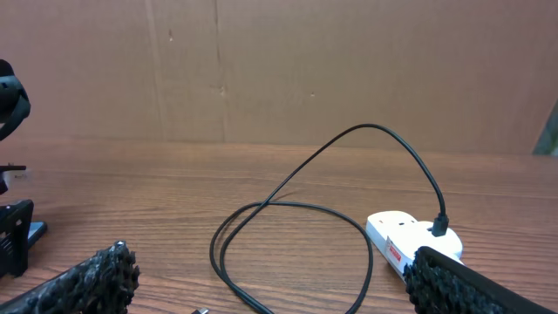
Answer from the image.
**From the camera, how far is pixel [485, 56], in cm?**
52.9

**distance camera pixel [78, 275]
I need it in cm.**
6.8

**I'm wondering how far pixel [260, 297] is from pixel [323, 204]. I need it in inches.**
7.3

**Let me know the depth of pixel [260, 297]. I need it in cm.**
28.9

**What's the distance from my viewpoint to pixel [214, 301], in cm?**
28.4

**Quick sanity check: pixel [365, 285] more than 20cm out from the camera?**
Yes.

